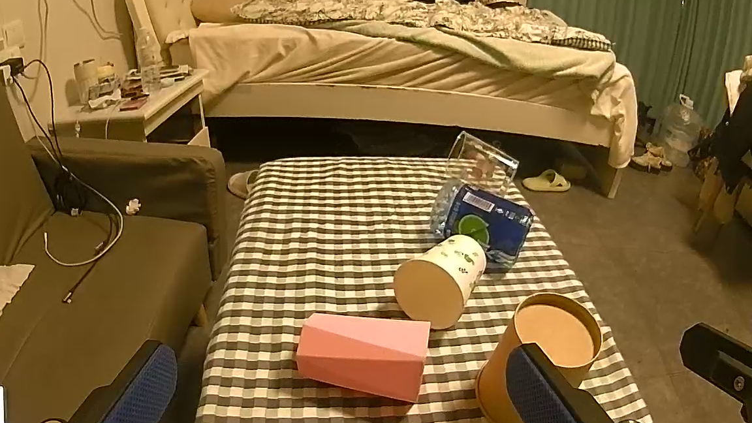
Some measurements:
### Let's figure out how wide the pink faceted cup at 365,356 is. Use cm. A rough figure will do. Digits only.
6

### Compare the depth of the white leaf-print cup at 440,284 and the bed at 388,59; which is closer to the camera?
white leaf-print cup

### Estimate the distance that separates the white leaf-print cup at 440,284 and the blue cup at 483,225. Use cm. A rough figure will do. Digits only.
12

